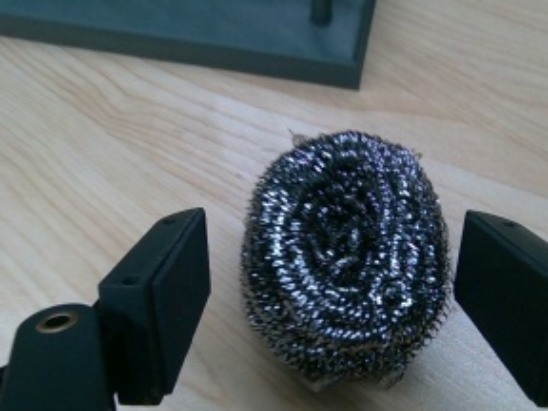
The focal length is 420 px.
What gripper opening do I need for the round steel-wool scourer? -> 5 centimeters.
What's the camera depth reading for the round steel-wool scourer? -> 10 centimeters.
